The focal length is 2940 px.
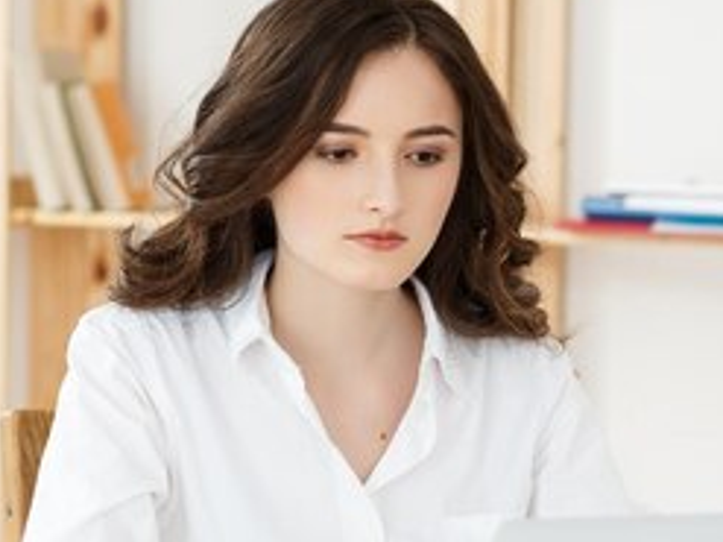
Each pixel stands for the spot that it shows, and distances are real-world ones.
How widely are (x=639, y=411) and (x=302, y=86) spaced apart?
195cm

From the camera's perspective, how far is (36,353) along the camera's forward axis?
455 centimetres

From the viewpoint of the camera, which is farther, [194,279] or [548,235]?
[548,235]

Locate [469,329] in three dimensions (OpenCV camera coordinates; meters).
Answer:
(0.10, 0.05, 2.68)

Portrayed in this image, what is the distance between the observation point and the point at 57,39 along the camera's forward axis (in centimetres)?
455

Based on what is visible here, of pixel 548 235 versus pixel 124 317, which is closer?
pixel 124 317

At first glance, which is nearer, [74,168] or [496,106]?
[496,106]

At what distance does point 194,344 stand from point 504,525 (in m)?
0.81

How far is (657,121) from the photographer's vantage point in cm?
435

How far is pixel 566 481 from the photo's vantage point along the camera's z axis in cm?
265

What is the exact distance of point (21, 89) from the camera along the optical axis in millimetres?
4298

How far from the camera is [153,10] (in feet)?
14.9

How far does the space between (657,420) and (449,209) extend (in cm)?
176

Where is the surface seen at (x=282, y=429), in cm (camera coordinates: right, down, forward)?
(-7, 14, 255)

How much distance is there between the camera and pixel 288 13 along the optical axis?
255cm

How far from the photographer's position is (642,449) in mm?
4366

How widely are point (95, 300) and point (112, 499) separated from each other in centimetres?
217

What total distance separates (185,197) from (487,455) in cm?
36

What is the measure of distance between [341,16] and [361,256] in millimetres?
213

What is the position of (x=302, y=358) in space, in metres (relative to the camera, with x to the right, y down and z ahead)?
(-0.05, 0.08, 2.61)

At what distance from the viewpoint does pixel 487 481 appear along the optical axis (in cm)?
262
